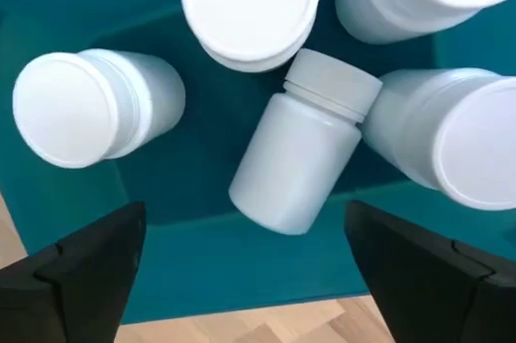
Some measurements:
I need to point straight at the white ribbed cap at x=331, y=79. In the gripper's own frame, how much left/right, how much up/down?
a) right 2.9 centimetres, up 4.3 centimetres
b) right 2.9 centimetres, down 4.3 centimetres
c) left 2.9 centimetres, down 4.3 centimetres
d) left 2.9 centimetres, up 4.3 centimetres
a
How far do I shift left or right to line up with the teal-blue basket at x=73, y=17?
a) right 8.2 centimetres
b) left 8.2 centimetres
b
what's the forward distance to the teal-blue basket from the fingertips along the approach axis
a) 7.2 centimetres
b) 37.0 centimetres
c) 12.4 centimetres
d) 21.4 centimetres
a
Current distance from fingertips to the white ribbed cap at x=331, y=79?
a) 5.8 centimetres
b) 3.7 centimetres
a
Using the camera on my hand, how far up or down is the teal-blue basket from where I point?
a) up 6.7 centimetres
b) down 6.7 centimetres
a
